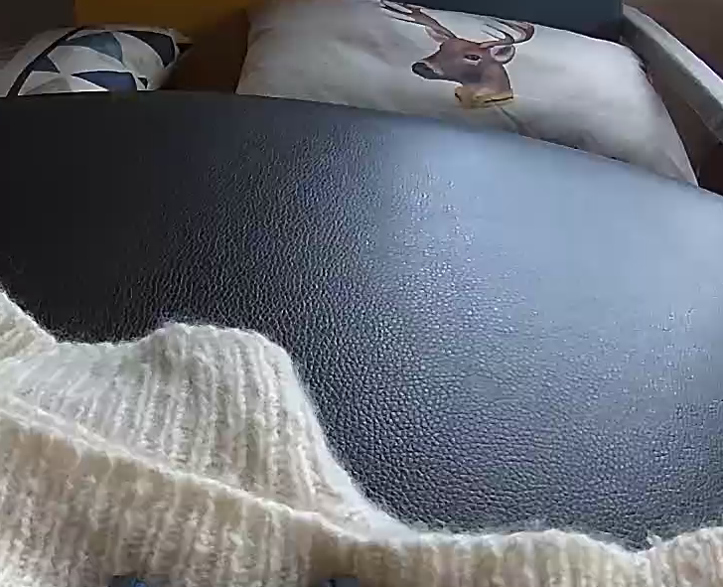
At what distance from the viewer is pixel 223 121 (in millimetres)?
299

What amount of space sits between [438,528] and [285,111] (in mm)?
236

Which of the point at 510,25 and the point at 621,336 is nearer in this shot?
the point at 621,336

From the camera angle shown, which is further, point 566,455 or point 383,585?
point 566,455

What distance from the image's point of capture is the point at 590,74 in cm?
62.1

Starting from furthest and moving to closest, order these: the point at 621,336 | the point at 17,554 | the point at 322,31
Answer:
the point at 322,31, the point at 621,336, the point at 17,554

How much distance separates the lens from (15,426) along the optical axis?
119 mm

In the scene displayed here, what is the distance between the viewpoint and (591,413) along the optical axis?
0.18 metres

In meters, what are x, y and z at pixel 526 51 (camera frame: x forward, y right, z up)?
(0.626, 0.190, 0.273)

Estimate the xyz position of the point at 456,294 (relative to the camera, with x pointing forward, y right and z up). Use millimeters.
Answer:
(212, 33, 0)

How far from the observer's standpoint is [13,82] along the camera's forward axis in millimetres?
583

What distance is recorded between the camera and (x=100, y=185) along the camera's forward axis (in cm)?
24.7

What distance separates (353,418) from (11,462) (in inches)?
3.55

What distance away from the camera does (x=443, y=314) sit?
0.665ft

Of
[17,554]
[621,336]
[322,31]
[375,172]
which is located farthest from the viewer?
[322,31]

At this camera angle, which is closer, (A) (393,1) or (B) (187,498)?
(B) (187,498)

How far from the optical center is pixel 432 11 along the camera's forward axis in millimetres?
668

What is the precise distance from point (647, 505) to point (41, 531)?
0.16 meters

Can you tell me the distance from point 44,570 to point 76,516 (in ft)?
0.04

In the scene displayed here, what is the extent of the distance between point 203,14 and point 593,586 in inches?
33.30

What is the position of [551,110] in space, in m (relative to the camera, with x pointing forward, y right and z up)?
(0.590, 0.199, 0.192)

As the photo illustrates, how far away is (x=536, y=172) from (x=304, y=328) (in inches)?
6.42

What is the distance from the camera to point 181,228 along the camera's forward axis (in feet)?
0.74
